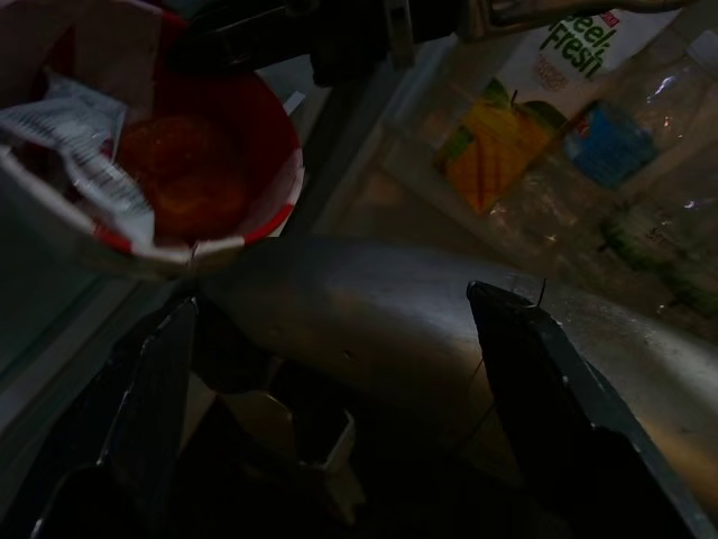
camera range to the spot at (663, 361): 187 millimeters
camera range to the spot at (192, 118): 264 millimeters
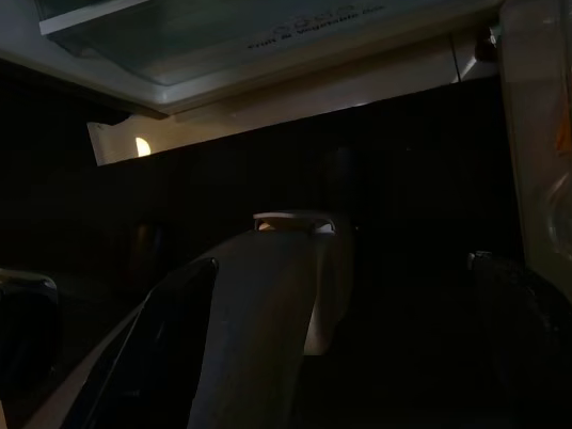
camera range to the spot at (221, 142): 693 millimeters
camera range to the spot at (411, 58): 625 millimeters
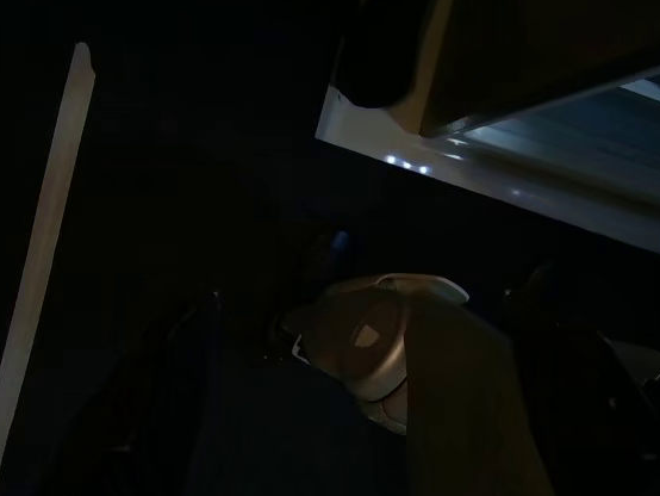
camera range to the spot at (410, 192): 671 millimeters
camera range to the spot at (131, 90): 601 millimeters
